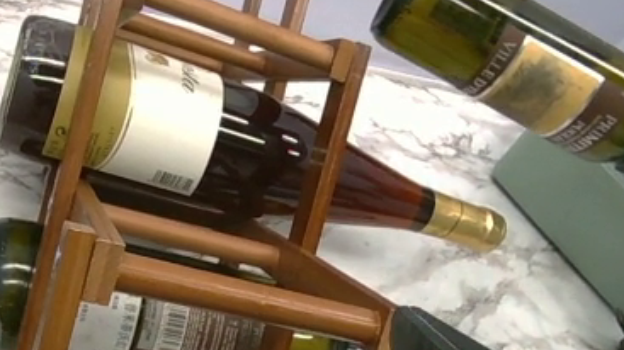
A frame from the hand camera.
Input: If the arm jogs its gripper a bit to the left in the camera image, does that move it toward or away from the olive-green bottle at pixel (x=529, y=63)?
Output: away from
Input: If a crop box centered on the olive-green bottle at pixel (x=529, y=63) were slid until it was centered on the wine bottle at pixel (x=186, y=136), would it slide right or left?
Output: left
Input: Pushing the wine bottle at pixel (x=186, y=136) from its right side in the image, would it travel toward the middle or the edge of the photo?
Output: the edge
Input: If a horizontal line swept up the image from its bottom edge, which would it touch first, the olive-green bottle at pixel (x=529, y=63) or the wine bottle at pixel (x=186, y=136)?
Output: the wine bottle
